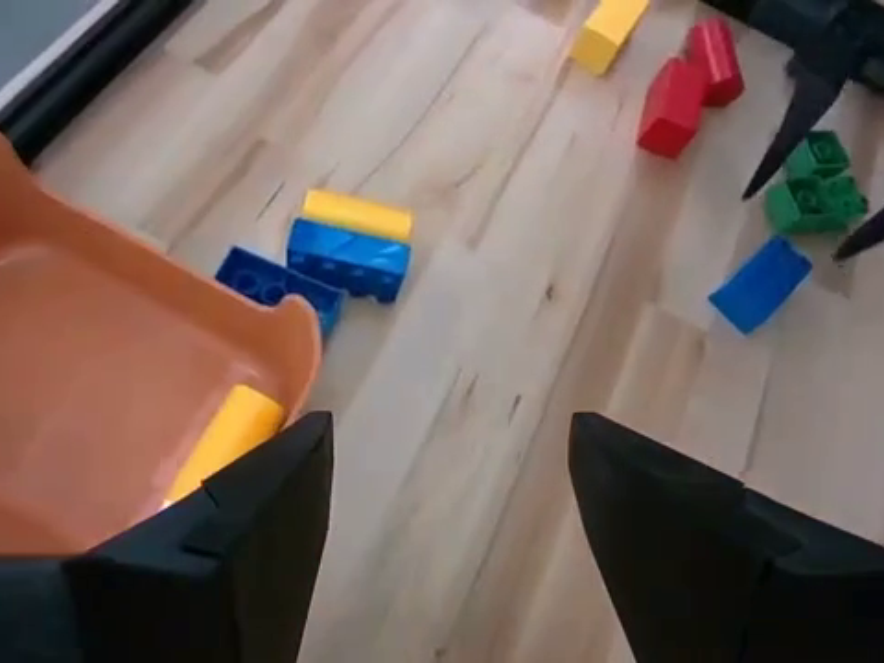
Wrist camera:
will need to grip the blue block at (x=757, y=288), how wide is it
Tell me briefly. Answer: 3.2 cm, roughly.
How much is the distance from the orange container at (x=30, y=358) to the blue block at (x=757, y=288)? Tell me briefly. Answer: About 41.7 cm.
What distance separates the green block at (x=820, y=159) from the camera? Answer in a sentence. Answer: The camera is 41.9 cm from the green block at (x=820, y=159).
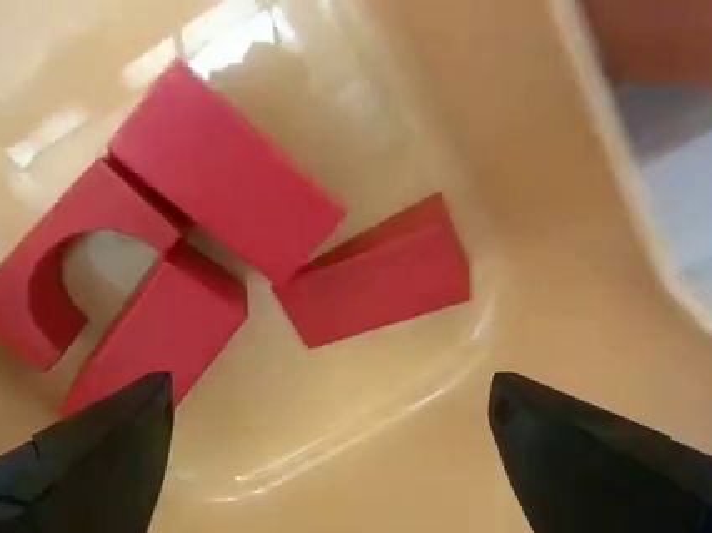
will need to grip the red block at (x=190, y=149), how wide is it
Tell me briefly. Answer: 2.8 cm, roughly.
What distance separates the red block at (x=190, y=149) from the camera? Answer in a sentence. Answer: The camera is 13.7 cm from the red block at (x=190, y=149).
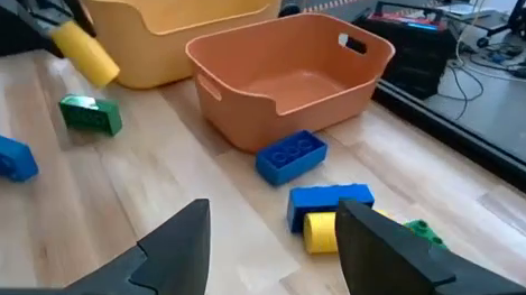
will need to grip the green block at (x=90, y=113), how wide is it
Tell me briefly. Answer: 3.5 cm, roughly.
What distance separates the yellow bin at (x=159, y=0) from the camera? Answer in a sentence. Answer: The camera is 57.5 cm from the yellow bin at (x=159, y=0).
